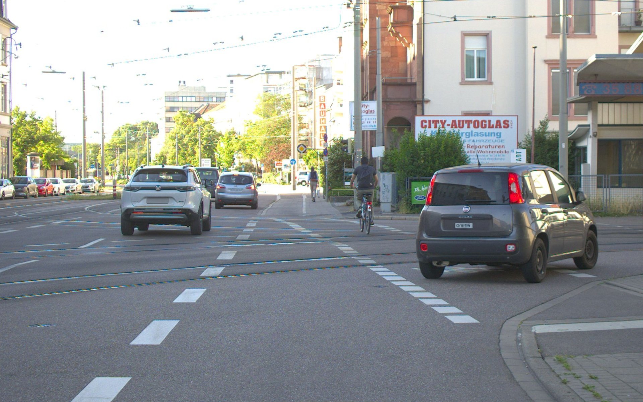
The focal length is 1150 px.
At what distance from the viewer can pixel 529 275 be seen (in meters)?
14.1

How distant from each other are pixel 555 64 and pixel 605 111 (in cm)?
845

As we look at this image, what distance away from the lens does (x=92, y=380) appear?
26.5 feet

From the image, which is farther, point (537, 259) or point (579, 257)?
point (579, 257)

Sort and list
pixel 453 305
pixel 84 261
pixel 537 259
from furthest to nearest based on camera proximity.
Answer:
pixel 84 261 → pixel 537 259 → pixel 453 305

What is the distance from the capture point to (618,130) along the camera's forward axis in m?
47.5

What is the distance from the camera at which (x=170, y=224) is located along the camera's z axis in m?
25.4

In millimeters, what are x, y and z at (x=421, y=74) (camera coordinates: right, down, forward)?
(5265, -6252, 58956)

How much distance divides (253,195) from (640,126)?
54.0 feet

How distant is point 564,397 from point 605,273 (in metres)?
9.17

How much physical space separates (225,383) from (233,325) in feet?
9.57

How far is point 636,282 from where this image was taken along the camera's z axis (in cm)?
1482

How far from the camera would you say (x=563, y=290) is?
13.7m

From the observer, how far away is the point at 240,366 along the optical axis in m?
8.67

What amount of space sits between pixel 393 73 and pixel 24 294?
48.4 m

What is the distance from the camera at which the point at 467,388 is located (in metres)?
7.75

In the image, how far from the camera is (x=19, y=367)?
8.53 m

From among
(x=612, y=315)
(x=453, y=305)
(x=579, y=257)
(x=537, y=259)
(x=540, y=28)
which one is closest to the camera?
(x=612, y=315)

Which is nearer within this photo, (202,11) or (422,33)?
(202,11)

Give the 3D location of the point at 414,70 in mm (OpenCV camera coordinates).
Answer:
(5036, -6673, 60886)

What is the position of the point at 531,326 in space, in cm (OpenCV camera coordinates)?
(199, 121, 1076)

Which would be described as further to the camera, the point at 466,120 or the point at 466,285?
the point at 466,120

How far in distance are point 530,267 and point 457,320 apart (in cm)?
319
